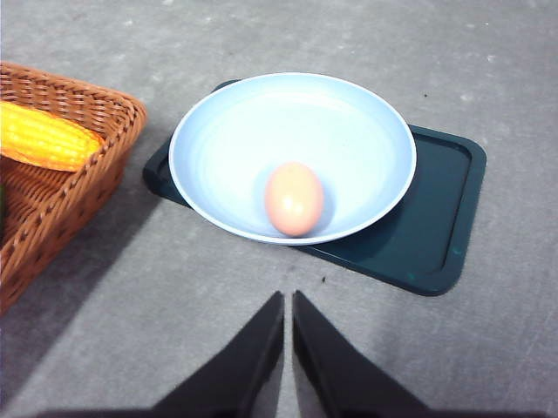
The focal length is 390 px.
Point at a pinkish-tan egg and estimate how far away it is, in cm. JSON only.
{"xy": [293, 189], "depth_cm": 27.5}
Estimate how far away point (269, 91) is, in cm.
38.0
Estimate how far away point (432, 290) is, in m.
0.268
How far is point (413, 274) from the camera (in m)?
0.275
